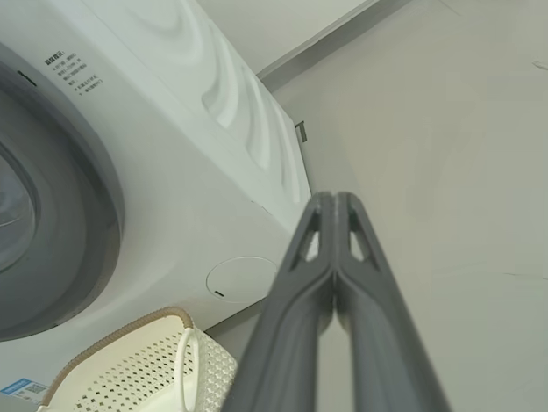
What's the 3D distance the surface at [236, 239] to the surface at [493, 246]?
~33.7 cm
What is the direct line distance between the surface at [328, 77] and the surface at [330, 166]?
~34.5 cm
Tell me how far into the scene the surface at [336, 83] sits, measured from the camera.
~105.2 cm
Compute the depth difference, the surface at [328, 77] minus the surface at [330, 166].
~24.1 cm
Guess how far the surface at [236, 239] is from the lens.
~61.0 cm
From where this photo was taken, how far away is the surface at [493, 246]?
~52.5 cm
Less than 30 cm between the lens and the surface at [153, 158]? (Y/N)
N
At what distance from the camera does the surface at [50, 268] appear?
~53.6 cm
